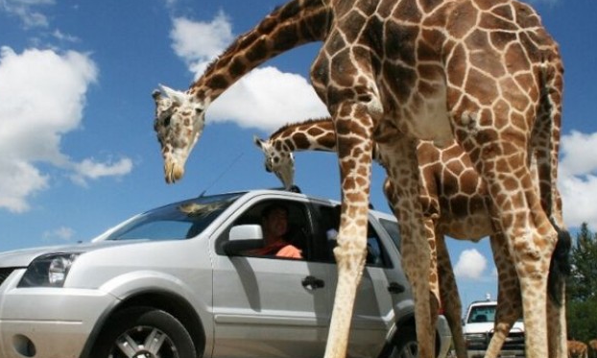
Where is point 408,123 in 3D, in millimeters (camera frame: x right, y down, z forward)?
(948, -483, 7698)

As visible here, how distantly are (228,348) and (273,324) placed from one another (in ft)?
1.67

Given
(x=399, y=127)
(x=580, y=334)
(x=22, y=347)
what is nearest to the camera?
(x=22, y=347)

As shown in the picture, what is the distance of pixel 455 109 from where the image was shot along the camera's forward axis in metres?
6.79

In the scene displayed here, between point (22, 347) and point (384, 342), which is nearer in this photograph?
point (22, 347)

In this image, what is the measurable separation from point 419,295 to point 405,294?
1278mm

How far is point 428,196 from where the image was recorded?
965cm

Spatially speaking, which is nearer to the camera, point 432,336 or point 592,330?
point 432,336

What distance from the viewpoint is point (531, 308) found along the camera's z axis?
6.29m

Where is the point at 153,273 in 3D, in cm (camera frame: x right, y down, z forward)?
(-118, 76, 704)

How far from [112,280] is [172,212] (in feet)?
5.56

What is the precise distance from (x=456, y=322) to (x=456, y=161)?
1818mm

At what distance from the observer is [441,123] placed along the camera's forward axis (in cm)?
747

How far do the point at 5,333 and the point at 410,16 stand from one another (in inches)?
163

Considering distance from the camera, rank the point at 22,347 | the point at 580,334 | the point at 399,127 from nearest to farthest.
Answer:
1. the point at 22,347
2. the point at 399,127
3. the point at 580,334

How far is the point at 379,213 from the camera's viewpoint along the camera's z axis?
9700 mm

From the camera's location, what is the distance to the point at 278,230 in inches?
337

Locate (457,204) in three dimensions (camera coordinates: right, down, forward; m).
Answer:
(1.71, 0.28, 9.62)

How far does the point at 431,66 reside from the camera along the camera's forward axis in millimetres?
7247

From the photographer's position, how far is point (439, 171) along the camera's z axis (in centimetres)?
978

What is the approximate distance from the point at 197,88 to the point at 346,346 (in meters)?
3.97

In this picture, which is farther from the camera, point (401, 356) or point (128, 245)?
point (401, 356)

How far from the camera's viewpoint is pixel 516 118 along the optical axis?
6.64 m
